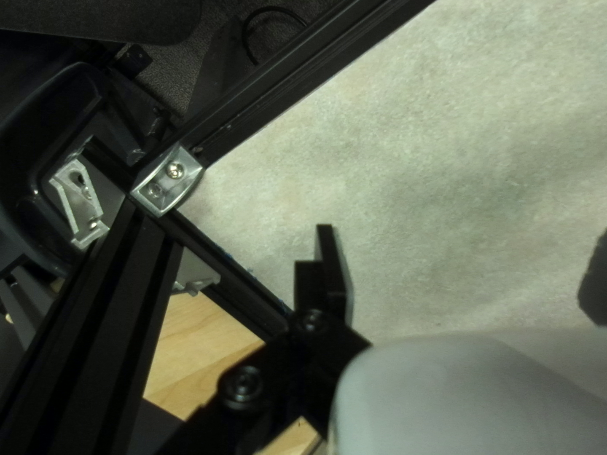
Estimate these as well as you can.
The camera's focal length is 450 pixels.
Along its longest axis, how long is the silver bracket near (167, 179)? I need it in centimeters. I'd put the silver bracket near (167, 179) at 3cm.
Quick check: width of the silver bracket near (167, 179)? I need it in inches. Something like 1in.
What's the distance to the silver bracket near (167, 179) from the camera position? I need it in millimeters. Roughly 226mm.
